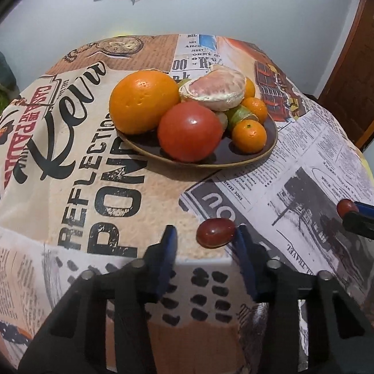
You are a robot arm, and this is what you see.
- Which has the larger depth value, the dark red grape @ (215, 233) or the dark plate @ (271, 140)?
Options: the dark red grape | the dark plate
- the dark plate
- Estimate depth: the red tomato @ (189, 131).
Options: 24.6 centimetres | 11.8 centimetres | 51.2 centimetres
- 11.8 centimetres
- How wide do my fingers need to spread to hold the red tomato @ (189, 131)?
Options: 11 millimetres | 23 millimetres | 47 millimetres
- 47 millimetres
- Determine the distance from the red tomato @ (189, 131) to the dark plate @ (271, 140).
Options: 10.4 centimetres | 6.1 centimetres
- 10.4 centimetres
